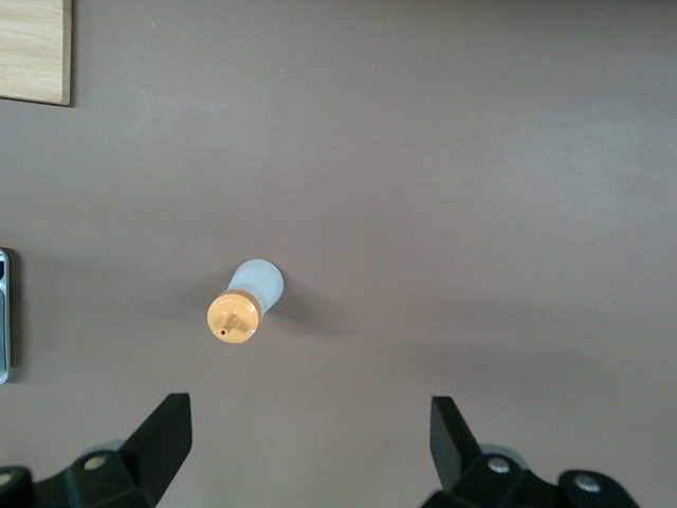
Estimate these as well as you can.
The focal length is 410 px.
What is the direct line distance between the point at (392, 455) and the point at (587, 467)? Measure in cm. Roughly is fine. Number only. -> 30
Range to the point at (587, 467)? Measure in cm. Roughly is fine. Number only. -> 61
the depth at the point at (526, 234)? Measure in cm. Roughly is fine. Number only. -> 56
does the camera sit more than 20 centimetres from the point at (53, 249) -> Yes.
